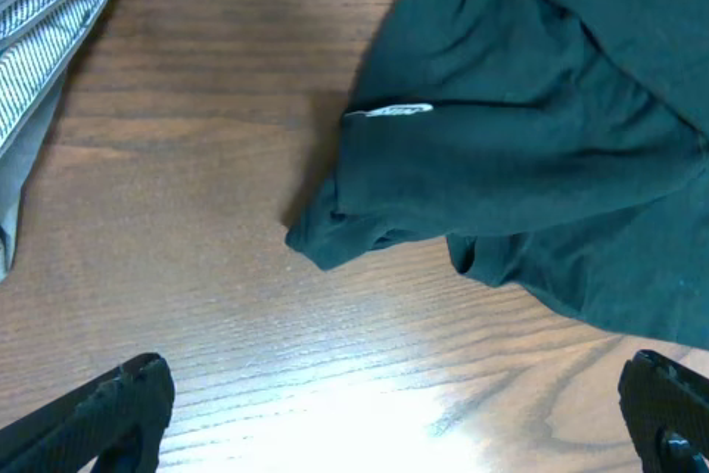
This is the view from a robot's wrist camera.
Is it left or right that the dark fabric at (606, 61) needs to move in order to be horizontally centred in the image?
Answer:
Left
down or up in the image to keep the gripper away from the dark fabric at (606, 61)?
Answer:
Down
Would a 65cm advance of the gripper push its fingertips past the spot where they're even with the dark fabric at (606, 61)? (Y/N)
Answer:
Y
